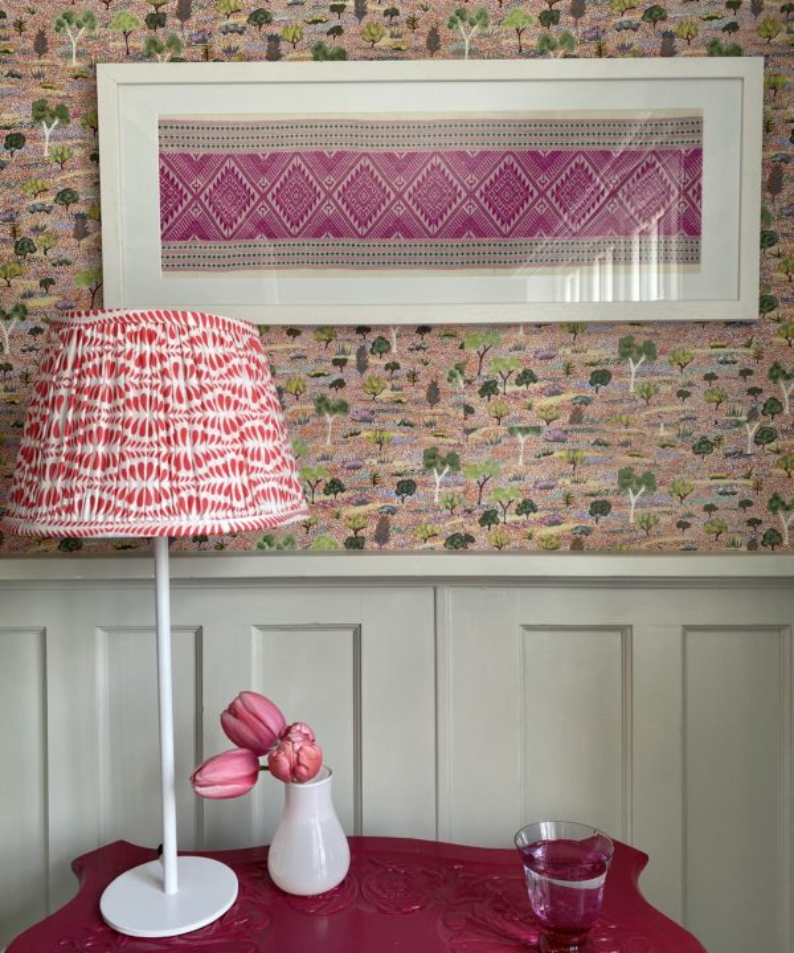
- the carved floral table top vs the white picture frame bigger: the white picture frame
- the framed textile art real-world length: 3 ft
- longest extent of the pink woven textile near (429, 192): 2 ft
- dist the white picture frame near (414, 99) to the round lamp foot near (164, 908): 3 ft
